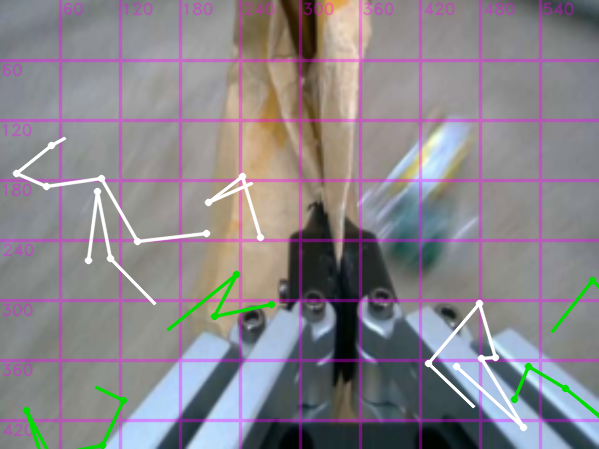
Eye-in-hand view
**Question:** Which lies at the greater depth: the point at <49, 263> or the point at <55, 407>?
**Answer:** The point at <49, 263>

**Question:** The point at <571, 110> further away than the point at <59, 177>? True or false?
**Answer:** True

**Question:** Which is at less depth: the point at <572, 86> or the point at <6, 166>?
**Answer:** The point at <6, 166>

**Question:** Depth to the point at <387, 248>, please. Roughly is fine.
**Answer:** About 14 inches

